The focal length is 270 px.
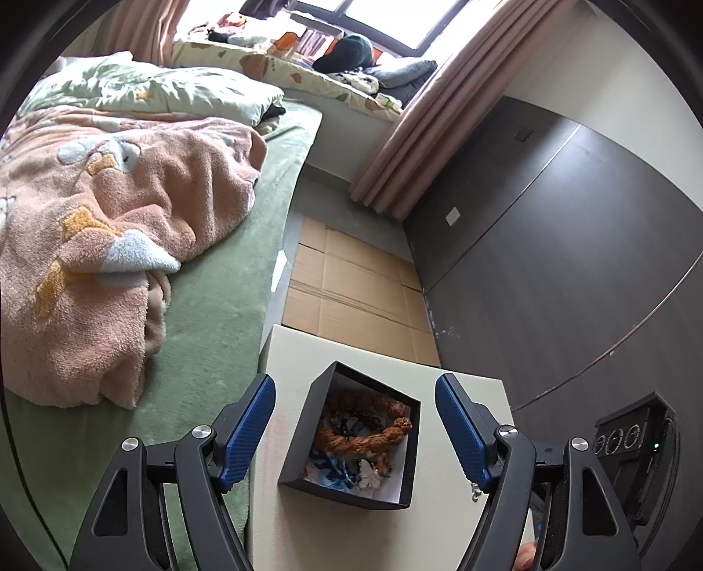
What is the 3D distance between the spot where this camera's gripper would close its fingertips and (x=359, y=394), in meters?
0.145

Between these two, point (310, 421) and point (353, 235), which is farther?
point (353, 235)

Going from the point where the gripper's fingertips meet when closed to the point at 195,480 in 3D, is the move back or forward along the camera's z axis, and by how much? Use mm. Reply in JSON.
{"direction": "back", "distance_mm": 79}

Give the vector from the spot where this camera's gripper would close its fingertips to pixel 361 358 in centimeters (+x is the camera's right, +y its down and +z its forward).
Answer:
(1.0, 3.2, 20.8)

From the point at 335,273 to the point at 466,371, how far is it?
669 mm

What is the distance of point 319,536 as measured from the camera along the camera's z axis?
0.582ft

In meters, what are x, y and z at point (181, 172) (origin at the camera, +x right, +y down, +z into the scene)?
(-0.221, -0.171, 0.265)

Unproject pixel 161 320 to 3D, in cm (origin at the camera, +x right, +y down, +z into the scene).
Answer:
(-17.5, 1.3, 20.1)

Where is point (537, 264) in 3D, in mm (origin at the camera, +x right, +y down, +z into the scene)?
(654, -148, 794)

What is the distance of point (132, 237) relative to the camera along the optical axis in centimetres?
17.6

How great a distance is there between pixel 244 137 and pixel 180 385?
455 millimetres

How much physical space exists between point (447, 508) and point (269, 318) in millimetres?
729

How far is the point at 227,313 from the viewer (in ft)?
0.908

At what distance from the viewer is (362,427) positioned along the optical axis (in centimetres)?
25.7

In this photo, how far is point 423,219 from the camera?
5.190 ft

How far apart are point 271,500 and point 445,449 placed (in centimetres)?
23.3

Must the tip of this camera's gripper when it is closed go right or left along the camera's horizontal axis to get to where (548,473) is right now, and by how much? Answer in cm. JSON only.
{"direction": "right", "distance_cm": 6.1}

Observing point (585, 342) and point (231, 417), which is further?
point (585, 342)

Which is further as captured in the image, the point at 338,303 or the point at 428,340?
the point at 428,340

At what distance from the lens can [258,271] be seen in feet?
1.121

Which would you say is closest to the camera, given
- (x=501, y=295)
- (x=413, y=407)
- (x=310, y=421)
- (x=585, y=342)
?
(x=310, y=421)

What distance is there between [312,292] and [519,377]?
794mm

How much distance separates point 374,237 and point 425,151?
0.591 metres

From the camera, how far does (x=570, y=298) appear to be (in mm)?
648

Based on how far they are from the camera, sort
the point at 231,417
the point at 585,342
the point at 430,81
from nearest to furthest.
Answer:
the point at 231,417, the point at 585,342, the point at 430,81

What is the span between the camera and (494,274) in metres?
0.979

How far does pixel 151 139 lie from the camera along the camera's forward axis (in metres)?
0.246
